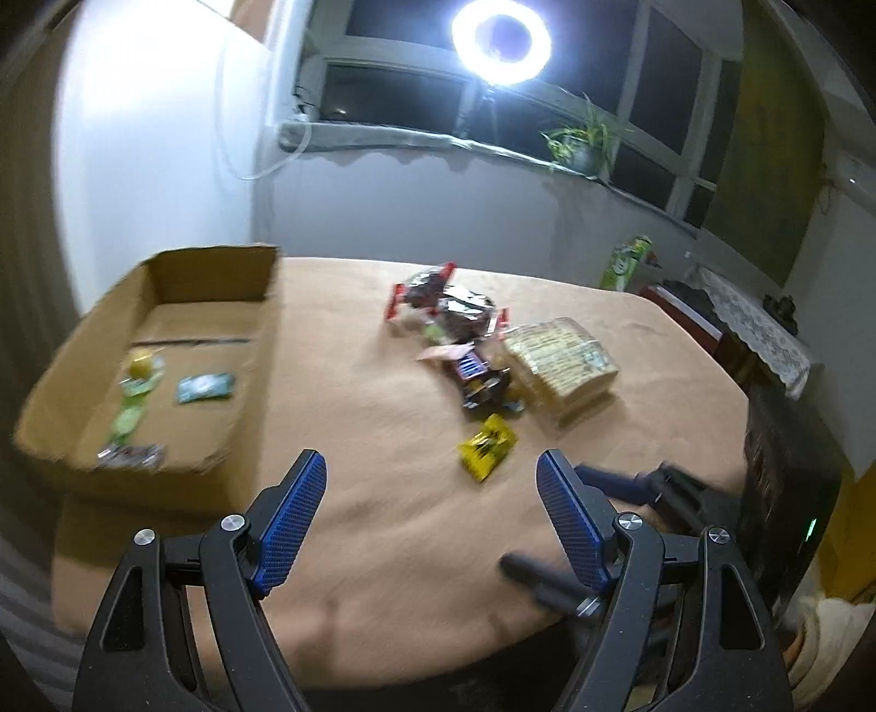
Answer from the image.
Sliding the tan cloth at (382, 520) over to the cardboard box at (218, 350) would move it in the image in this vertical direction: up.
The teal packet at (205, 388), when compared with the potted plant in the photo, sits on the left.
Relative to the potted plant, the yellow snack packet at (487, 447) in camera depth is closer.
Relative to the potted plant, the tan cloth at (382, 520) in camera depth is closer.
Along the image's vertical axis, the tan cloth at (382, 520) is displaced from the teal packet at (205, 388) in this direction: down.
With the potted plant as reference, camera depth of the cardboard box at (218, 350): closer.
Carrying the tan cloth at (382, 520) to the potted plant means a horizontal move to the right in the frame.
